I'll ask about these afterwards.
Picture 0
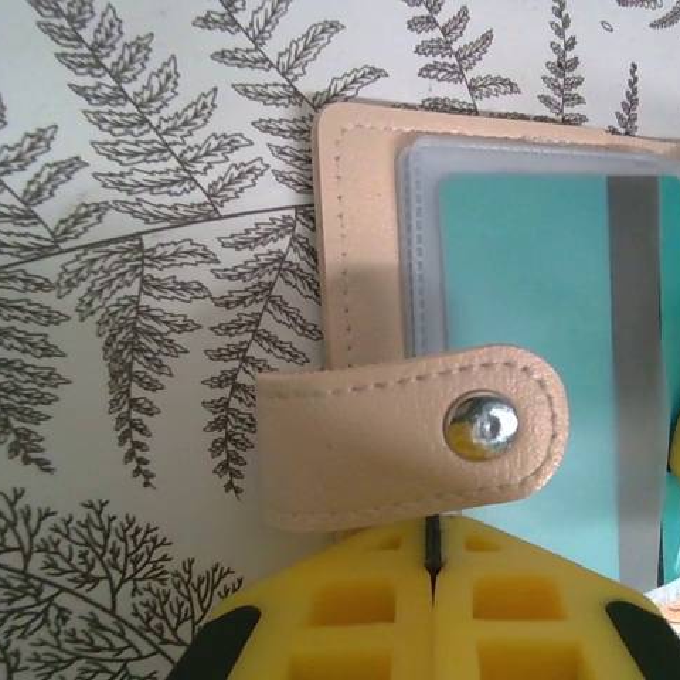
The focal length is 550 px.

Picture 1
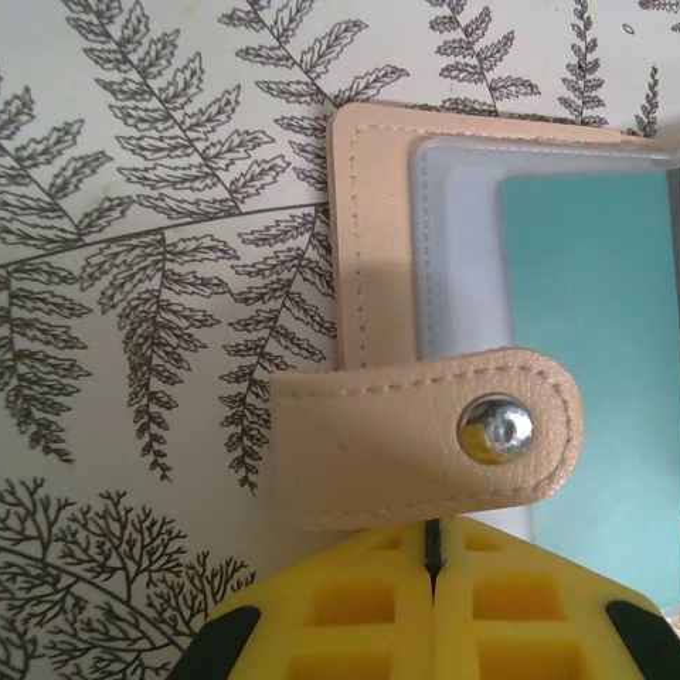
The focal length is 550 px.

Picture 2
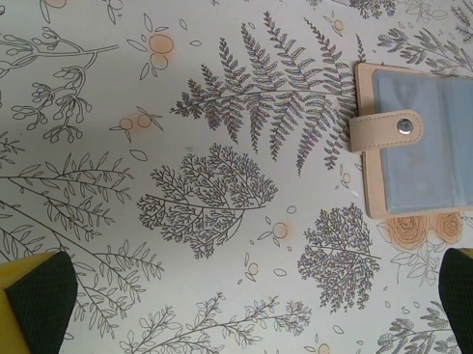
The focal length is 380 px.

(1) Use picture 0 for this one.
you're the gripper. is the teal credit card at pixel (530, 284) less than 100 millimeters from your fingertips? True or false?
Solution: True.
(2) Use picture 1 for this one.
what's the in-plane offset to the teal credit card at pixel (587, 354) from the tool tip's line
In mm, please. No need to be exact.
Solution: Right 29 millimeters, up 25 millimeters.
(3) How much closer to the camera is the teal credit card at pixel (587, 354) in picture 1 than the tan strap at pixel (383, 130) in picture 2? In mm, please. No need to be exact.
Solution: 127 millimeters.
